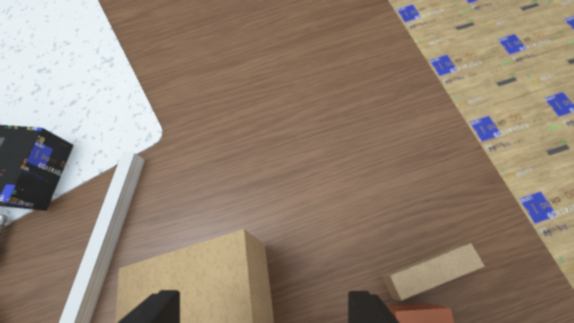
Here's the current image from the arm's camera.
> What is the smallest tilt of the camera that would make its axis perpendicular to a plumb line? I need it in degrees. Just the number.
68
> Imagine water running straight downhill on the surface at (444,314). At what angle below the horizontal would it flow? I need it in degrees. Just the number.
0
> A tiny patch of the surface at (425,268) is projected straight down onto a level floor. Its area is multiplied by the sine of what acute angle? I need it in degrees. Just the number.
89
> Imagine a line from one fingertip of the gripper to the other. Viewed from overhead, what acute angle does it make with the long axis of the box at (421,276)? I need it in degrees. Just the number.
20
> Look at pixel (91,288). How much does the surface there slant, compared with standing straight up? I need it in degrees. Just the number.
0
